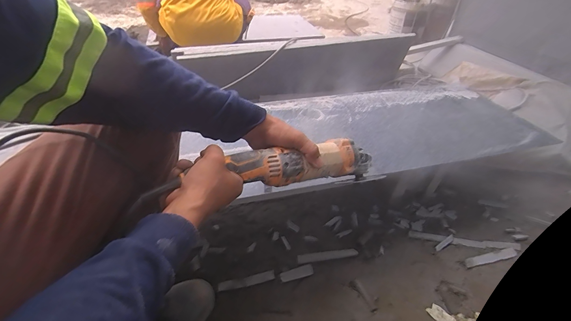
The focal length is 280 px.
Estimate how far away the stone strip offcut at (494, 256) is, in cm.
69.6
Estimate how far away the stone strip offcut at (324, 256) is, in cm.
67.6
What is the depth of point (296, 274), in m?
0.634
